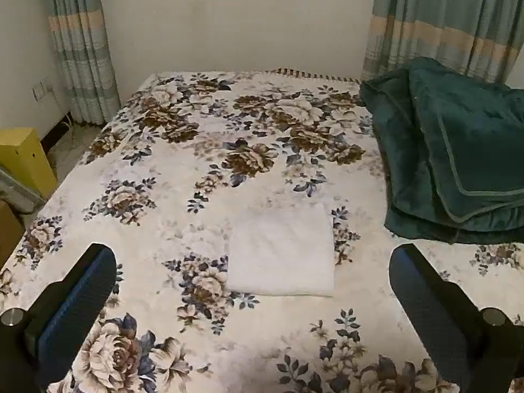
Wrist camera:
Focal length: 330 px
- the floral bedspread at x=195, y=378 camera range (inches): 21.0
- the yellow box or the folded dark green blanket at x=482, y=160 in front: folded dark green blanket
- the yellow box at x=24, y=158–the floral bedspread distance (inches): 52.9
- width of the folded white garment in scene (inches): 10.6
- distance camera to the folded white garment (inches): 31.4
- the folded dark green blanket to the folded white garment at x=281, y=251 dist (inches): 22.3
